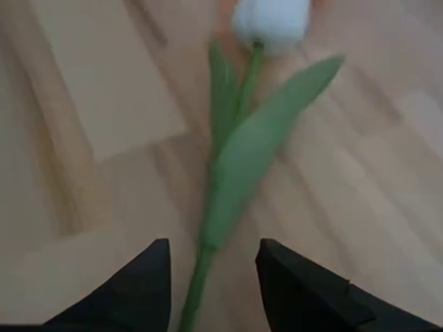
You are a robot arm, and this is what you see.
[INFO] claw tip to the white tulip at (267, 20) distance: 10.8 centimetres
